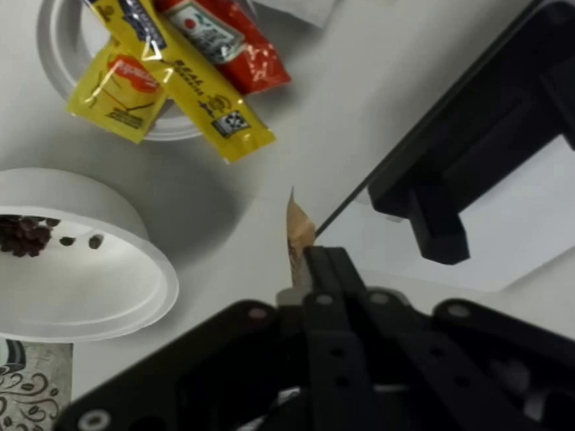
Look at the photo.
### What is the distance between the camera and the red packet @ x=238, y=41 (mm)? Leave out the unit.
196

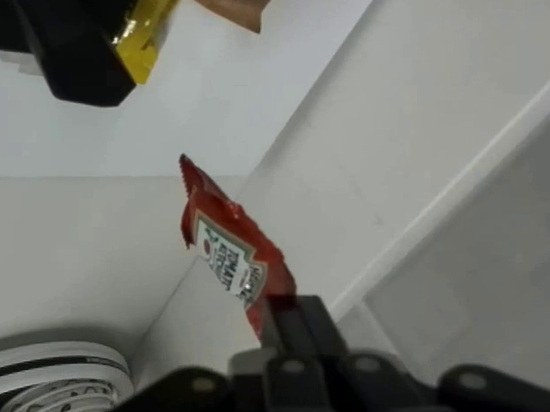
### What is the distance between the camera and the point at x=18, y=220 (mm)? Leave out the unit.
332

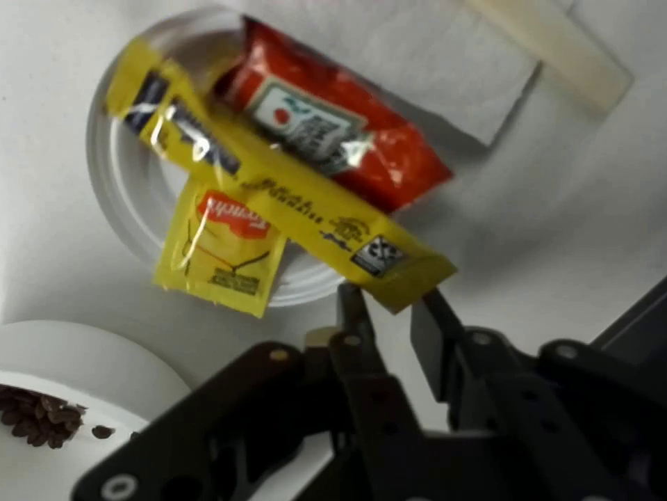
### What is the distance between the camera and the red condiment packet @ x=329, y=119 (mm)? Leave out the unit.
133

